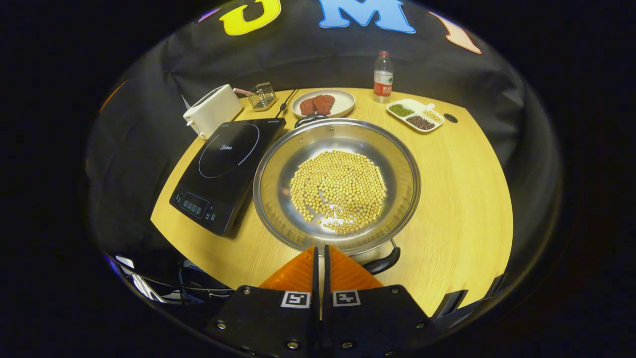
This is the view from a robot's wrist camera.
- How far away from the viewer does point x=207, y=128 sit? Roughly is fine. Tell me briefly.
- 428 mm from the camera.
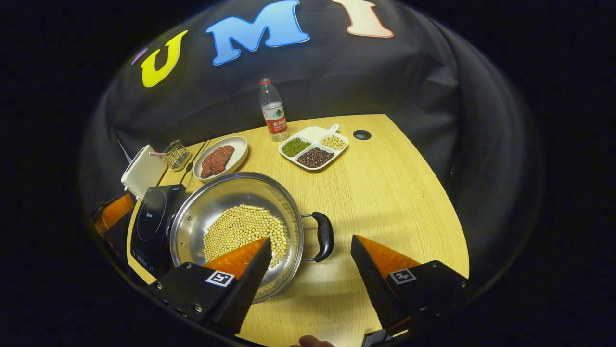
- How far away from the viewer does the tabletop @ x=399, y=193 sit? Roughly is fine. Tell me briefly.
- 262 mm from the camera.
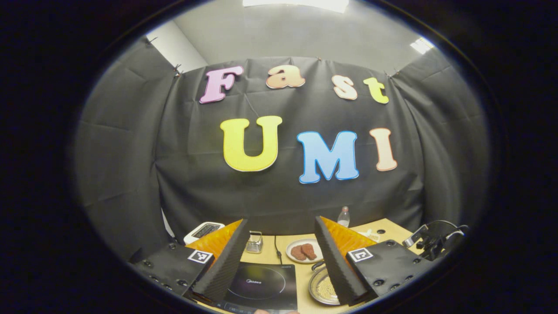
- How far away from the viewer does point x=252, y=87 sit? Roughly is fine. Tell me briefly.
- 749 mm from the camera.
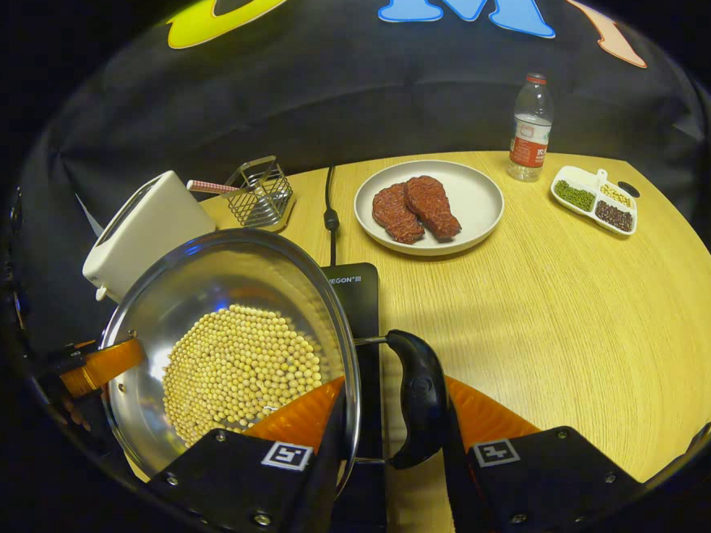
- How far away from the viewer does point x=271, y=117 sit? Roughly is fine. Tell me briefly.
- 396 mm from the camera.
